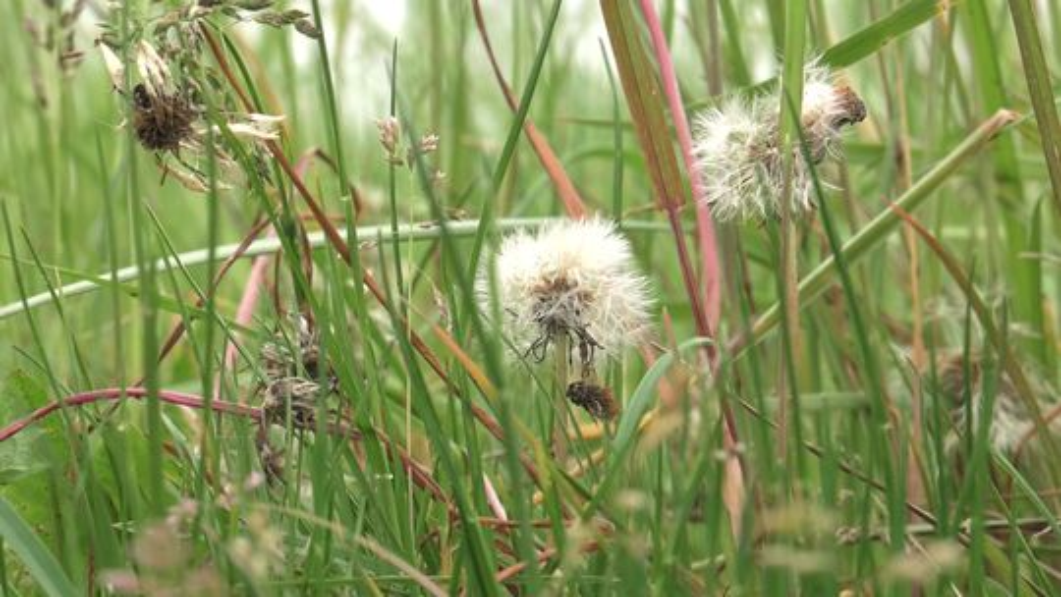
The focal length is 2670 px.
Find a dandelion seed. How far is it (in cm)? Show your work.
Location: (759, 152)
Edges: (708, 193), (851, 91)
Size in pixels = √((851 − 708)² + (193 − 91)²) = 176 px
Actual size ≈ 3.8 cm
Distance = focal length × actual size ÷ size in pixels = 2670 × 3.8 ÷ 176 = 57.6 cm
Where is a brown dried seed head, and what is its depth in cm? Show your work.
Location: (162, 120)
Edges: (134, 89), (181, 140)
Size in pixels = √((181 − 134)² + (140 − 89)²) = 69 px
Actual size ≈ 1.4 cm
Distance = focal length × actual size ÷ size in pixels = 2670 × 1.4 ÷ 69 = 54.2 cm
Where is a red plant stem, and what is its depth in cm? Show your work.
Location: (348, 256)
Edges: (203, 28), (537, 484)
Size in pixels = √((537 − 203)² + (484 − 28)²) = 565 px
Actual size ≈ 12.0 cm
Distance = focal length × actual size ÷ size in pixels = 2670 × 12.0 ÷ 565 = 56.7 cm
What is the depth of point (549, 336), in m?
0.561
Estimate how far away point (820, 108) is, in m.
0.574
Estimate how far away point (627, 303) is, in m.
0.567
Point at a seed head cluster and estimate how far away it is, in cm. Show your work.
Location: (570, 299)
Edges: (535, 232), (617, 411)
Size in pixels = √((617 − 535)² + (411 − 232)²) = 197 px
Actual size ≈ 4.2 cm
Distance = focal length × actual size ÷ size in pixels = 2670 × 4.2 ÷ 197 = 56.9 cm
